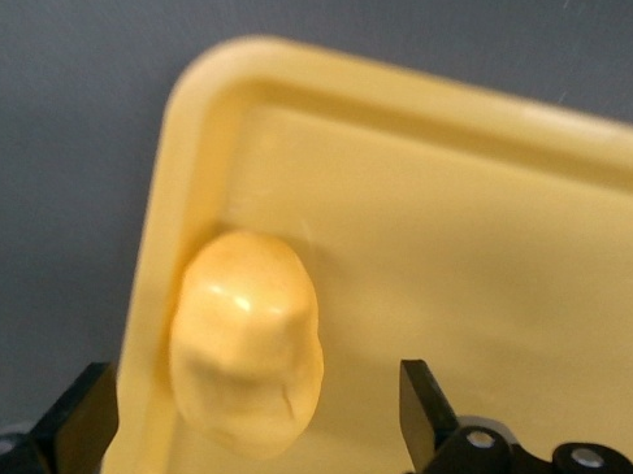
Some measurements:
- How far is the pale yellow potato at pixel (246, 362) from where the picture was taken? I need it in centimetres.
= 18
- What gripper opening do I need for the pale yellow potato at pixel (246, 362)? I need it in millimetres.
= 60
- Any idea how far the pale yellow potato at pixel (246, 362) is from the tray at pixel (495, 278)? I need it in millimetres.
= 115
